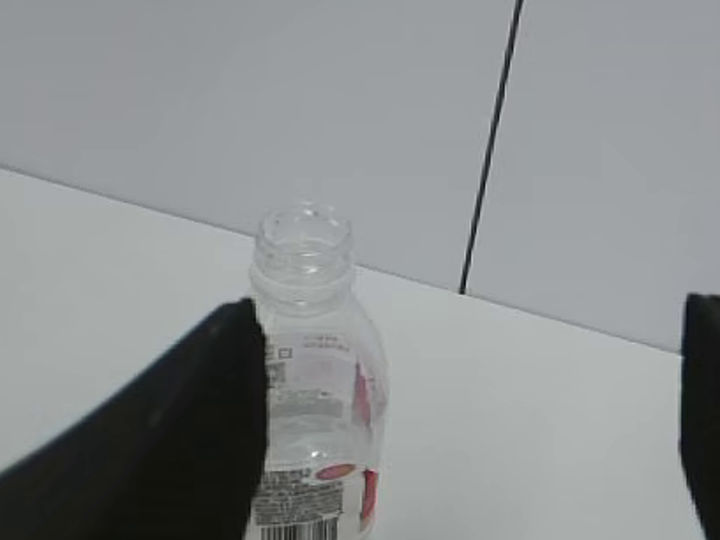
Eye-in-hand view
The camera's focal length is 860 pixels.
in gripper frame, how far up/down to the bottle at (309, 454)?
118 mm down

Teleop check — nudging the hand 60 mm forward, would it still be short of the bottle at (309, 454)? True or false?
true

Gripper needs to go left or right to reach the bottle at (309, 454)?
left

